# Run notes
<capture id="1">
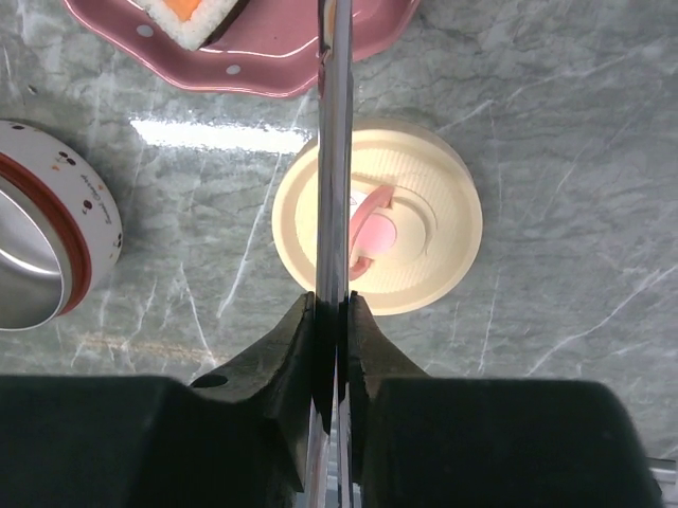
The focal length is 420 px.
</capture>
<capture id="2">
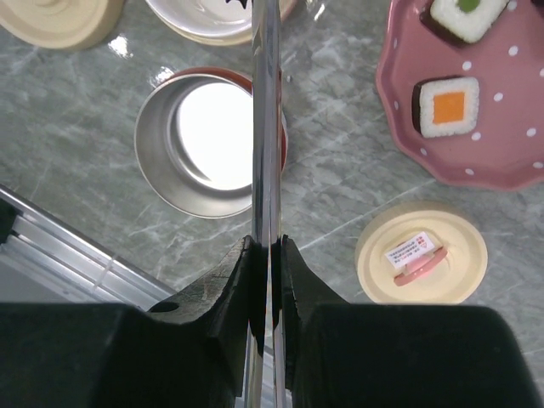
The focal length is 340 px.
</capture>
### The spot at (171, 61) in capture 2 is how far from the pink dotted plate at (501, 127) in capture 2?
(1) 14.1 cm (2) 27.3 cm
(2)

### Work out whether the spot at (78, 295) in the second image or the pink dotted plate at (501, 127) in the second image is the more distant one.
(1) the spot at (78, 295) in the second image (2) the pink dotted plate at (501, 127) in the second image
(1)

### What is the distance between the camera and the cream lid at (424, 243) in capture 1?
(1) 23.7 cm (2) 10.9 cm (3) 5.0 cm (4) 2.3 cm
(1)

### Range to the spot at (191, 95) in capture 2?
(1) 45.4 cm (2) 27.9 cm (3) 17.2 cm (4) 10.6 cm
(2)

